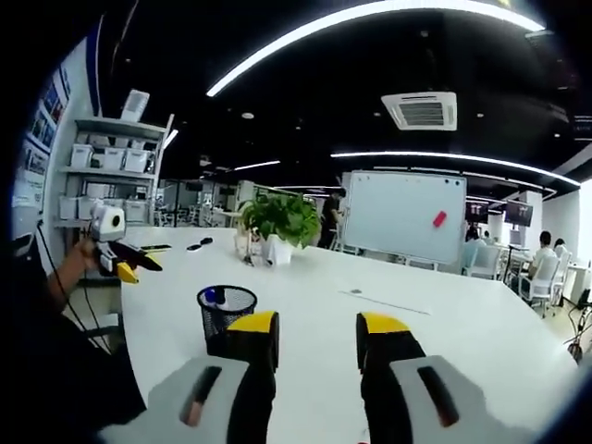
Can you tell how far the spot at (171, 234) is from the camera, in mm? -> About 1144 mm.
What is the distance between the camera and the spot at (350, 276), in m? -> About 0.770 m.
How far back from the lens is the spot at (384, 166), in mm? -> About 4627 mm.
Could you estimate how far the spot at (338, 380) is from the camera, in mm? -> About 213 mm.
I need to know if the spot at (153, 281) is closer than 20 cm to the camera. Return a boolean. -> False
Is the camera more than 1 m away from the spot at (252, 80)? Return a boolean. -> True
